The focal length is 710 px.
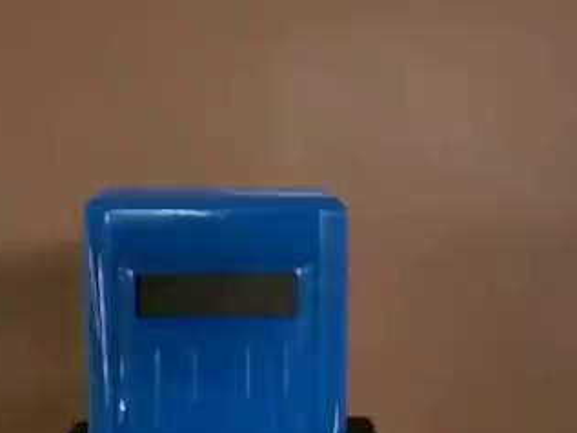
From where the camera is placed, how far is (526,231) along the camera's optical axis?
31.4 centimetres

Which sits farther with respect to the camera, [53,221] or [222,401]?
[53,221]

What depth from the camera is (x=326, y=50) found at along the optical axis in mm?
303

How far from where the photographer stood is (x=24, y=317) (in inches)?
11.54

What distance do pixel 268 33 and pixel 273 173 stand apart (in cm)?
6.0

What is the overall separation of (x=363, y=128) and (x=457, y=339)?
3.97 inches

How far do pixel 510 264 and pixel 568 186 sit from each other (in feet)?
0.144

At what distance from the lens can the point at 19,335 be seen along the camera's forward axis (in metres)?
0.293

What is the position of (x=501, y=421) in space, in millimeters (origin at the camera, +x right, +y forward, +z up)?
(93, 314, -90)

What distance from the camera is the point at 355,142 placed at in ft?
1.002

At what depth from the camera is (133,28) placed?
295 mm

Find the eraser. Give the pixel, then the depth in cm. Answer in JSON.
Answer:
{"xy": [213, 339], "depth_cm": 12.9}

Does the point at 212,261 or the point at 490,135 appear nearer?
the point at 212,261

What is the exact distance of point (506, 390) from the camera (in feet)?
1.031

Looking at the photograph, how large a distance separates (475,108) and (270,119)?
91 mm

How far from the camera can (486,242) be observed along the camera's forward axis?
12.28 inches

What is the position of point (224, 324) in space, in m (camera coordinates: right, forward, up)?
(-0.012, 0.129, -0.020)
